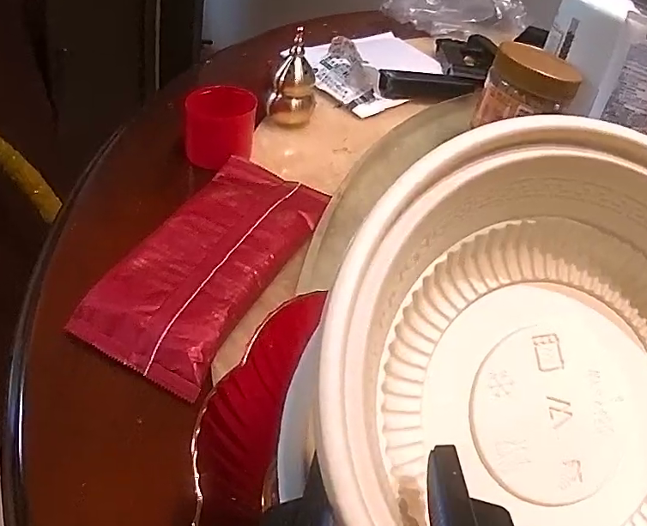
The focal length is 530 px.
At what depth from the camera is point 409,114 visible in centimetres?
47.7

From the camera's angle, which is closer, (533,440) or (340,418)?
(340,418)

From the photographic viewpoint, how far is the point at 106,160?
0.378 metres

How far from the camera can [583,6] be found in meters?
0.348

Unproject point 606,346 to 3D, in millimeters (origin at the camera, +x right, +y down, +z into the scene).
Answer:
(90, 25, 150)

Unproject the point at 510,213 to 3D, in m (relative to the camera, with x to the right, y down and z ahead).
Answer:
(0.054, -0.015, 0.146)

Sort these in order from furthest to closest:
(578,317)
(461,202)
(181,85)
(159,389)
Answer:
(181,85) > (159,389) > (578,317) > (461,202)

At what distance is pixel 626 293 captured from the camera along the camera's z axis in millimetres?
153

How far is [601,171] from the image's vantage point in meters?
0.136

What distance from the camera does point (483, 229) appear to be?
0.480ft

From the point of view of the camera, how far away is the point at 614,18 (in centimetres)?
32.7

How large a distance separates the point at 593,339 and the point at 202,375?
18.0 centimetres

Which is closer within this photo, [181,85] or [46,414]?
[46,414]

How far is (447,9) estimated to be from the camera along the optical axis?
62.0cm

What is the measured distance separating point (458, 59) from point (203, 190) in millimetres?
371

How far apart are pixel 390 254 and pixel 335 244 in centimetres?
22.2

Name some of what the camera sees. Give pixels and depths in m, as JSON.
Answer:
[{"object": "red packet", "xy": [202, 275], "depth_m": 0.286}]

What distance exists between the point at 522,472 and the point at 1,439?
9.48 inches
